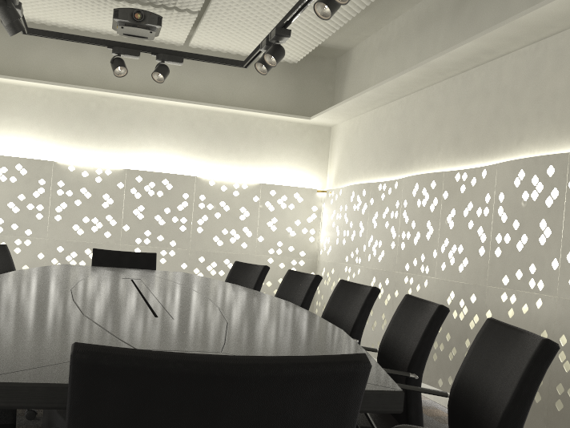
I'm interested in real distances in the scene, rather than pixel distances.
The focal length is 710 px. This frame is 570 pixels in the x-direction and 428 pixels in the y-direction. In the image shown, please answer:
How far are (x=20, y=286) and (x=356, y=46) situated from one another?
4343mm

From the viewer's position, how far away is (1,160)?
5895 mm

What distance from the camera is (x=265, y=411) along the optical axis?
0.96 metres

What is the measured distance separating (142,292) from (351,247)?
10.4ft

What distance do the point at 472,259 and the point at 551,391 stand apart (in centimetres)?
94

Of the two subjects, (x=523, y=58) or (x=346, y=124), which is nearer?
(x=523, y=58)

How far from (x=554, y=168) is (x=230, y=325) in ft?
6.36

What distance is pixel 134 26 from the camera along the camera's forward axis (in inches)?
193

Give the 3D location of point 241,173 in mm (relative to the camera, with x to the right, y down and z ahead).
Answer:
(-400, -369, 6567)

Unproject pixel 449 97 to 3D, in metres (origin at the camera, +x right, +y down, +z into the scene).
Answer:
(1.04, -0.74, 4.50)

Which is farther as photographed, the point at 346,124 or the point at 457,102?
the point at 346,124

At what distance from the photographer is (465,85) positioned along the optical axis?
4.31m

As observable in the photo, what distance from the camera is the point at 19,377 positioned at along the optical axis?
114 cm

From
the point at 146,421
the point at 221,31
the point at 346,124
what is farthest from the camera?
the point at 346,124

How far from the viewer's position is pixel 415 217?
464cm

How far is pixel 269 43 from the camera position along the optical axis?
4.14m

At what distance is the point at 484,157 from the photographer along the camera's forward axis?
4007 mm

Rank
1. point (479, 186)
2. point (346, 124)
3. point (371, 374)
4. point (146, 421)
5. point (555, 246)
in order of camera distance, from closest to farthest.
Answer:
point (146, 421) < point (371, 374) < point (555, 246) < point (479, 186) < point (346, 124)

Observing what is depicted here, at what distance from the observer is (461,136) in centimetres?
429

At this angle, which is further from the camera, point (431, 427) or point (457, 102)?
point (457, 102)

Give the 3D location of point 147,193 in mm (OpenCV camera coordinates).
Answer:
(-1187, -174, 6201)

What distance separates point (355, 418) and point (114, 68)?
3996 millimetres

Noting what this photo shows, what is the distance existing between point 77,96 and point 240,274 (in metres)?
2.75
